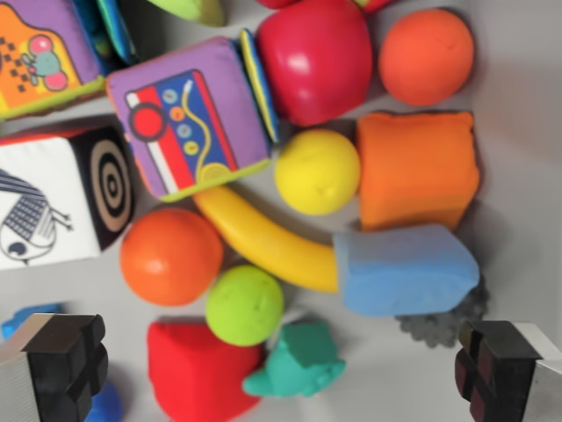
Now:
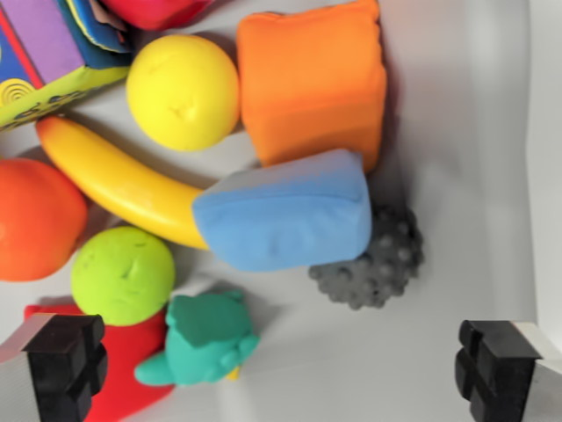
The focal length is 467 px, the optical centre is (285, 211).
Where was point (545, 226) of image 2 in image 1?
out of view
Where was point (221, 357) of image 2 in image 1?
[318, 377]
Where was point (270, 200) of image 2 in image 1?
[410, 272]
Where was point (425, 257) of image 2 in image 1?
[489, 310]
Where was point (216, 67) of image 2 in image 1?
[350, 157]
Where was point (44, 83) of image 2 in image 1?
[238, 167]
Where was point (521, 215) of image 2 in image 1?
out of view
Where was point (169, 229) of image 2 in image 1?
[289, 273]
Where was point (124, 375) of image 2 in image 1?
[232, 385]
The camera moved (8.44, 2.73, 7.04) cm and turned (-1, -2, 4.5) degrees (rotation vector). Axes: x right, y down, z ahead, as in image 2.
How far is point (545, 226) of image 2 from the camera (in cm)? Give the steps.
In image 1: out of view, so can't triangulate
Depth ~ 17.9 cm
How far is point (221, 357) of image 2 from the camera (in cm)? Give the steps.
In image 1: (318, 377)
Lens distortion: small
Corrected for the turn = (318, 377) rotated by (1, 2, -4.5) degrees = (347, 365)
Shift in x = 347 - 221 = 126 px
Pixels from centre = 347 - 285 = 62 px
Depth = (focal length * move right - pixels from centre * move ahead) / shift = (467 * 8.44 - 62 * 7.04) / 126 = (3941.48 - 436.48) / 126 = 3505 / 126 = 27.8 cm
